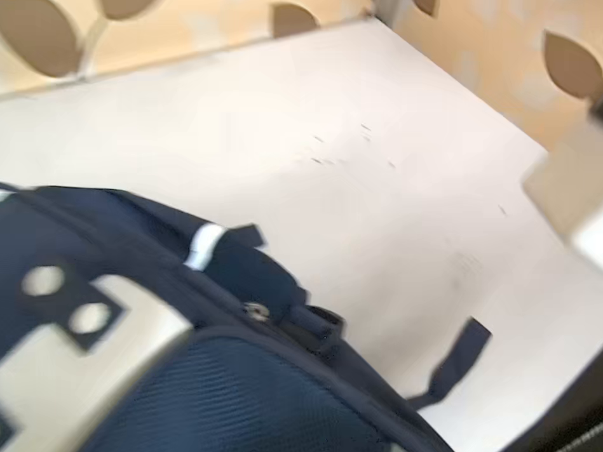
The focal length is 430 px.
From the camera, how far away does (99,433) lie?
18.1cm

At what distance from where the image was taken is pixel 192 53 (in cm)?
60.0

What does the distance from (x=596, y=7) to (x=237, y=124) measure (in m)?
0.490

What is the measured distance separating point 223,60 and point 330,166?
8.40 inches

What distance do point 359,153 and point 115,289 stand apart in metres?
0.337

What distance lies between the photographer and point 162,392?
0.190 m

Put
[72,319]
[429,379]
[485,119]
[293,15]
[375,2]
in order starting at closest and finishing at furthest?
1. [72,319]
2. [429,379]
3. [485,119]
4. [293,15]
5. [375,2]

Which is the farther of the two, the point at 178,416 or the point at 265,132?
the point at 265,132

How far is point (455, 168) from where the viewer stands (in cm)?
51.9

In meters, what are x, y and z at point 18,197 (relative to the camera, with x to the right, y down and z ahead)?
(-0.167, -0.014, 0.272)

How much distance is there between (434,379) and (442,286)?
94mm

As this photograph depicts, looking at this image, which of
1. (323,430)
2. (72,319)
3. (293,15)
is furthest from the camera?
(293,15)

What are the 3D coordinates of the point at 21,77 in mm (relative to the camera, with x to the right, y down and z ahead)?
(-294, -145, 496)

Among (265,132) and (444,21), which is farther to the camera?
(444,21)

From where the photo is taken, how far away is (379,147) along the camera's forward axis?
0.519m

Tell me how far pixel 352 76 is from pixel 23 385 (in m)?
0.524

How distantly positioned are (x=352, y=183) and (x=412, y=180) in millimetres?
75

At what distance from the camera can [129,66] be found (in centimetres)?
55.7

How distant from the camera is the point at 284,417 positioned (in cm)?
18.9

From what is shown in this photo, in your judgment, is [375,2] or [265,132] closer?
[265,132]

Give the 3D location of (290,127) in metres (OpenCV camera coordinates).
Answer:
(-0.011, -0.105, 0.513)

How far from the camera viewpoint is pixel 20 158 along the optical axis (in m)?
0.417

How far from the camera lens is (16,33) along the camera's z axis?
473mm
